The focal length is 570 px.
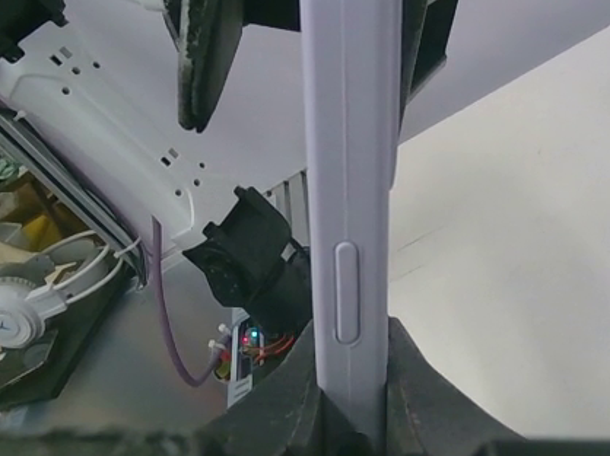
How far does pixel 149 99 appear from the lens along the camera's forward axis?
767 millimetres

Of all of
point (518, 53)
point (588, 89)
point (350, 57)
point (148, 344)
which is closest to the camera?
point (350, 57)

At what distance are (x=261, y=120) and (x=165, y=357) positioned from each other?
0.344 meters

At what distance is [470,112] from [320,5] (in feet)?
2.226

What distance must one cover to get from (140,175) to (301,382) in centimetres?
39.3

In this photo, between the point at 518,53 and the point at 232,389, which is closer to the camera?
the point at 232,389

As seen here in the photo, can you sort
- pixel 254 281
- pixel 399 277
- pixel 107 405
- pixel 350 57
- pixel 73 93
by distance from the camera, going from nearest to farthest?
pixel 350 57 → pixel 73 93 → pixel 254 281 → pixel 399 277 → pixel 107 405

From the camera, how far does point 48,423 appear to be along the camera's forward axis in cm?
70.7

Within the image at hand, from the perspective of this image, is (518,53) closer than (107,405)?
No

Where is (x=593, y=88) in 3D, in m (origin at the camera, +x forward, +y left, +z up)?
(0.606, -0.317, 0.155)

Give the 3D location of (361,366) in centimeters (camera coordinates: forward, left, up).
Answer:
(9.3, -0.9, -2.3)

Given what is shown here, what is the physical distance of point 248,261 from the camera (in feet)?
1.627

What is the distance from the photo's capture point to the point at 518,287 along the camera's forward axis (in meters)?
0.454

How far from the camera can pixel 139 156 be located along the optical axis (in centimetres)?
46.0

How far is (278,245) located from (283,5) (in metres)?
0.350

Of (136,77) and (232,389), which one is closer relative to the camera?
(232,389)

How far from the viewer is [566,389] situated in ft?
1.189

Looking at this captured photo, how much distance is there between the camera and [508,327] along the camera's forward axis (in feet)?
1.407

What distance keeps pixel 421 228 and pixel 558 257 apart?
0.164 meters

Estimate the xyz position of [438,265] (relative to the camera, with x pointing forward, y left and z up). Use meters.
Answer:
(0.530, -0.127, -0.036)

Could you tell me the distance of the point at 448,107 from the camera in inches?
31.82

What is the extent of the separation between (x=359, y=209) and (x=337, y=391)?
1.27 inches

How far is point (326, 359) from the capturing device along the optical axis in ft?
0.308
